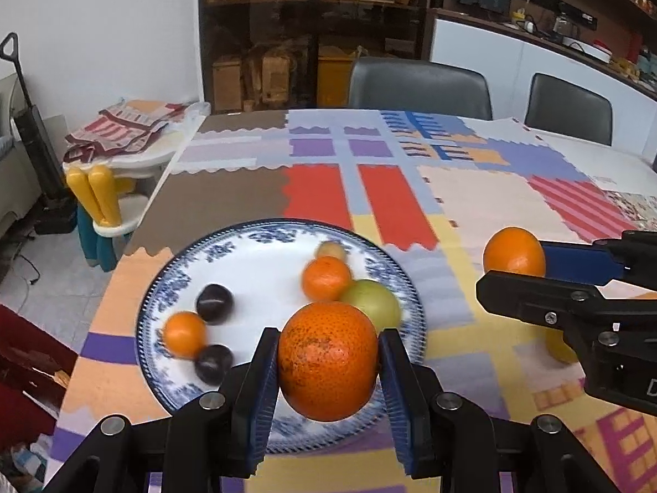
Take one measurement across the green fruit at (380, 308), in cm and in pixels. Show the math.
True span ≈ 4.2 cm
Endpoints: (353, 284), (400, 326)
Span in the image = √((400 − 353)² + (326 − 284)²) = 63 px
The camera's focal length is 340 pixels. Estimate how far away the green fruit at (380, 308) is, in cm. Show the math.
Depth = focal length × true span ÷ span in the image = 340 × 4.2 ÷ 63 = 22.7 cm
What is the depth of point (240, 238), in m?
0.31
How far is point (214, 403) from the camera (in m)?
0.08
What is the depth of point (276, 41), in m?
1.20
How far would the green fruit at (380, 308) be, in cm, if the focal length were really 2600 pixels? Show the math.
Depth = focal length × true span ÷ span in the image = 2600 × 4.2 ÷ 63 = 173.3 cm
